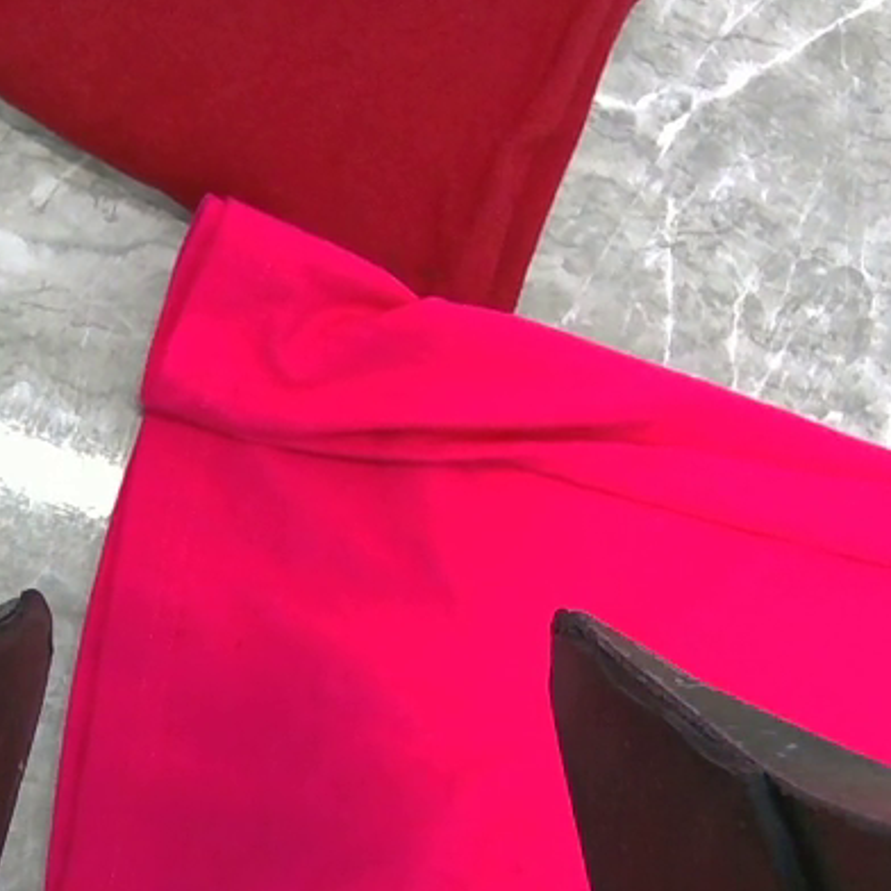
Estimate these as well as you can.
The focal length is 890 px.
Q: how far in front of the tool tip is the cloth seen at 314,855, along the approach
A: 2 cm.
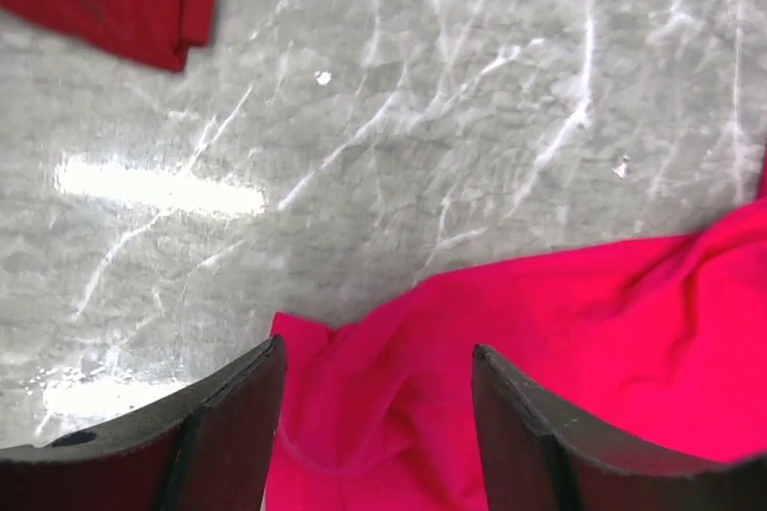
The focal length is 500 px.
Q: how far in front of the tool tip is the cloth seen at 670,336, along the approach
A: 9 cm.
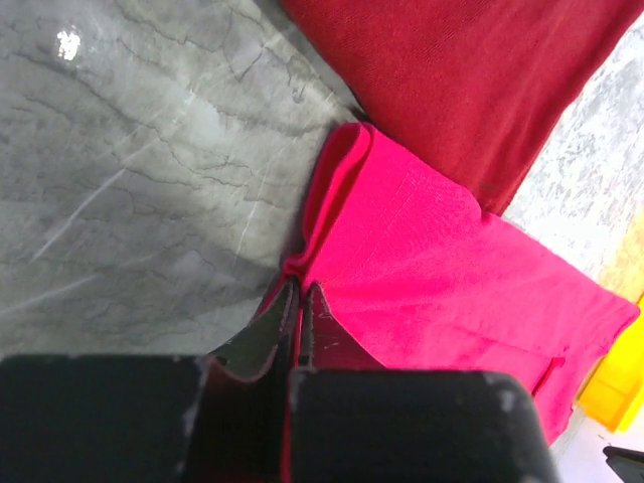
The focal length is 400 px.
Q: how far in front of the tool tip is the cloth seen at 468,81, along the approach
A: 5 cm.
